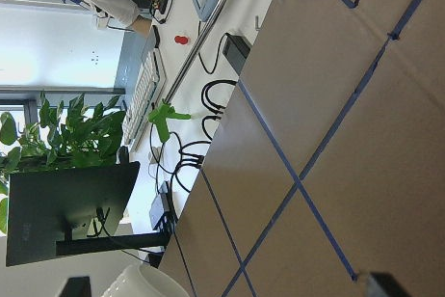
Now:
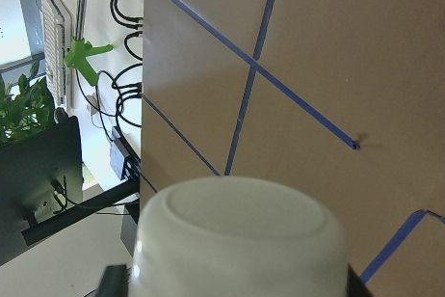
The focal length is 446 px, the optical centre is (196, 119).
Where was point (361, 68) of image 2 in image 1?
[375, 219]
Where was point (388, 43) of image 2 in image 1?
[399, 209]
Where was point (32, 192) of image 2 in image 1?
[78, 211]
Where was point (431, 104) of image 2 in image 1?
[417, 267]
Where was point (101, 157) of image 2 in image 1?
[144, 203]
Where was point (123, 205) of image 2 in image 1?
[147, 253]
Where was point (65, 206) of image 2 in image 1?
[98, 234]
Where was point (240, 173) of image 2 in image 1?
[258, 263]
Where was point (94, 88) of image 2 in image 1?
[162, 143]
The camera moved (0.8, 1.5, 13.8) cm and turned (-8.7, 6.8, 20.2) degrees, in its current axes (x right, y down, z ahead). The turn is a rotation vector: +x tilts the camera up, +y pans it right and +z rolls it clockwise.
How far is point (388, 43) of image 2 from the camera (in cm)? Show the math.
In image 1: (399, 209)
Lens distortion: small
With the camera's turn undone = (399, 209) rotated by (8.7, -6.8, -20.2) degrees = (344, 77)
Shift in x = 344 − 388 = -44 px
Pixels from centre = 344 − 196 = 148 px
Depth = (focal length × move right − pixels from centre × move ahead) ÷ shift = (446 × 0.8 − 148 × 13.8) ÷ (-44) = (356.8 − 2042.4) ÷ (-44) = -1685.6 ÷ (-44) = 38.3 cm
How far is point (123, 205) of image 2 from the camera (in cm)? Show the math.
In image 1: (147, 253)
Lens distortion: small
With the camera's turn undone = (147, 253) rotated by (8.7, -6.8, -20.2) degrees = (133, 202)
Shift in x = 133 − 123 = 10 px
Pixels from centre = 133 − 196 = -63 px
Depth = (focal length × move right − pixels from centre × move ahead) ÷ shift = (446 × 0.8 − (-63) × 13.8) ÷ 10 = (356.8 − (-869.4)) ÷ 10 = 1226.2 ÷ 10 = 122.6 cm
